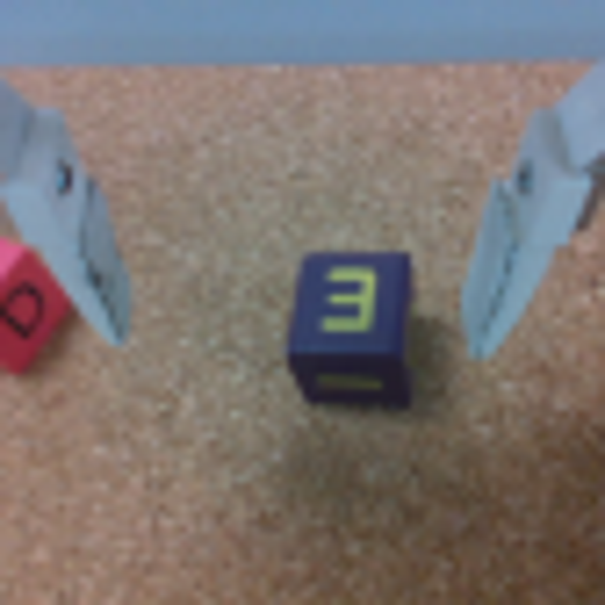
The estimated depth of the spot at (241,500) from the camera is 8.9 inches.
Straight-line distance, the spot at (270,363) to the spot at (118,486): 2.4 inches.
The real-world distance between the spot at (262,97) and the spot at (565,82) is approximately 4.8 inches.
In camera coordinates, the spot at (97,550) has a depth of 8.9 inches.
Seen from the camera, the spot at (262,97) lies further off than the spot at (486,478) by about 4.1 inches.
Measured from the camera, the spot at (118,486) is 9.3 inches away.
